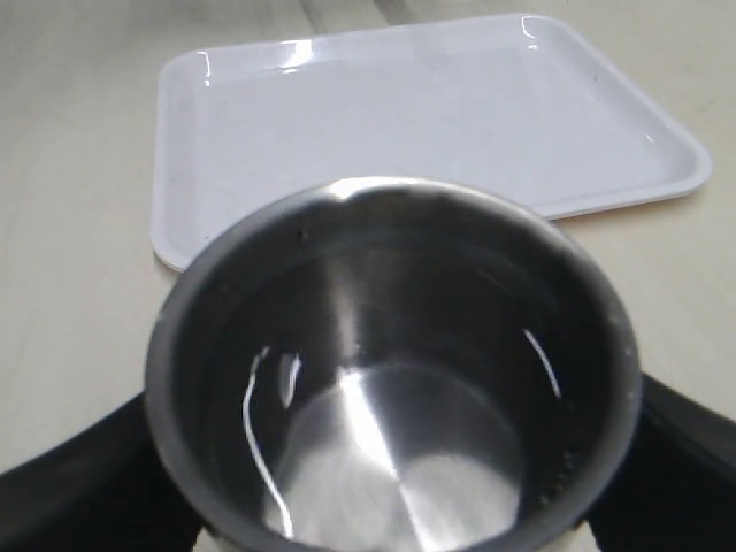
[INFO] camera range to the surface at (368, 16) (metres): 0.420
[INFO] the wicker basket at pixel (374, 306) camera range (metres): Not in frame.
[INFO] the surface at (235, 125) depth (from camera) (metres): 0.316
